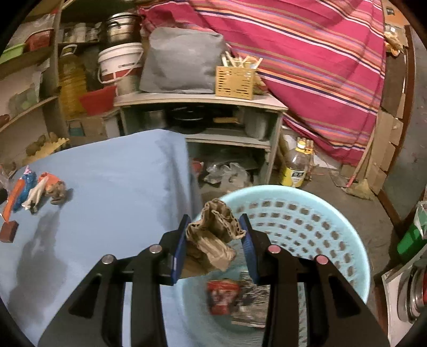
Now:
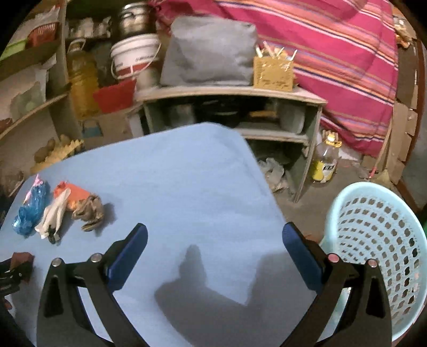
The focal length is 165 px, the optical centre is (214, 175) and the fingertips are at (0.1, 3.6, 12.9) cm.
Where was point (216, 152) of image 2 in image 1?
[149, 156]
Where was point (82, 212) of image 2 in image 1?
[51, 191]
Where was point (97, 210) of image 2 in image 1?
[60, 191]
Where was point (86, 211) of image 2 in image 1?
[54, 191]
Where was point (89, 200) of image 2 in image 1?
[57, 184]
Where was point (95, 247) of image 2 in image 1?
[57, 215]
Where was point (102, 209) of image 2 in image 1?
[64, 191]
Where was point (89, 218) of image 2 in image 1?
[55, 196]
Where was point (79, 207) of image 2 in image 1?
[50, 188]
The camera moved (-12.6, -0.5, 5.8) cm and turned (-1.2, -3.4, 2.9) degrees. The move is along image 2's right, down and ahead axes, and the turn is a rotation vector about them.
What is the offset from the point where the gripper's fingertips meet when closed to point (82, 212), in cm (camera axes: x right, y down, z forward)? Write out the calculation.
Same point in image 1: (51, 191)
Lens distortion: too large to triangulate
Depth ≈ 15.5 cm
Right of the camera ≈ -16.7 cm
Down from the camera ≈ 4.7 cm
From the fingertips = (right, down, depth) - fingertips = (-16.7, 4.7, 15.5) - (0.1, 3.6, 12.9) = (-16.8, 1.1, 2.6) cm
Would the fingertips close on that exact spot? no
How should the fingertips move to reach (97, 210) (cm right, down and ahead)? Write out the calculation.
Same point in image 1: (60, 191)
Lens distortion: too large to triangulate
Depth ≈ 16.9 cm
Right of the camera ≈ -15.0 cm
Down from the camera ≈ 4.5 cm
From the fingertips = (right, down, depth) - fingertips = (-15.0, 4.5, 16.9) - (0.1, 3.6, 12.9) = (-15.1, 0.9, 4.0) cm
Would the fingertips close on that exact spot? no
